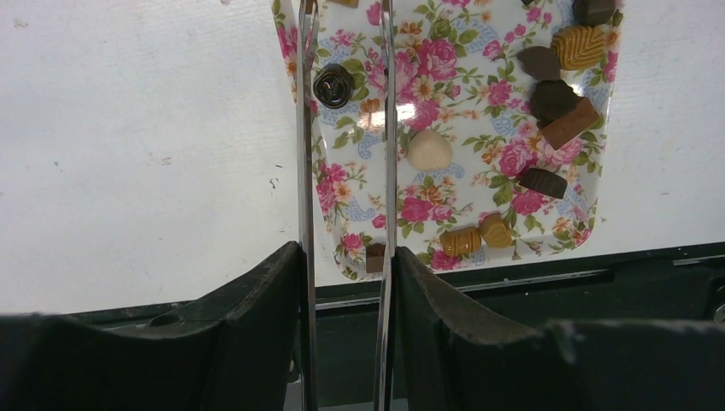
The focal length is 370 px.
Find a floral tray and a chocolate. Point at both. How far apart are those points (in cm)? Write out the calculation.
Floral tray: at (464, 87), depth ≈ 25.9 cm
Chocolate: at (539, 180), depth ≈ 27.3 cm
Gap across the image ≈ 8.7 cm
Depth gap = 27.3 − 25.9 = 1.4 cm
Straight-line distance = √(gap across the image² + depth gap²) = √(8.7² + 1.4²) = 8.8 cm
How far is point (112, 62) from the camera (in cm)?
25.3
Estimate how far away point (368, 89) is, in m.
0.259
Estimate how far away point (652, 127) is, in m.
0.277
